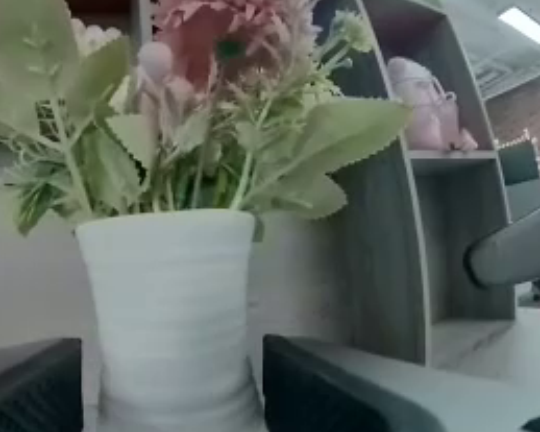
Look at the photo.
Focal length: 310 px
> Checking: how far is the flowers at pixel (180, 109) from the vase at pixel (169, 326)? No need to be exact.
62 mm.
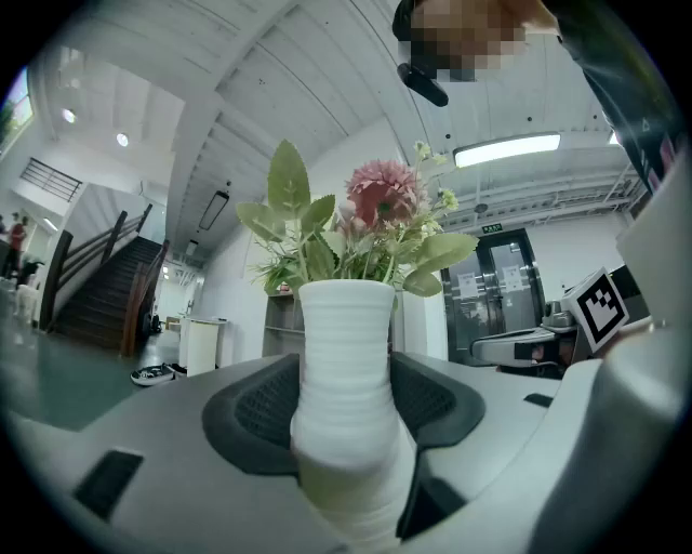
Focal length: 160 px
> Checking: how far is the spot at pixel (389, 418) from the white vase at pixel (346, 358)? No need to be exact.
42 mm.
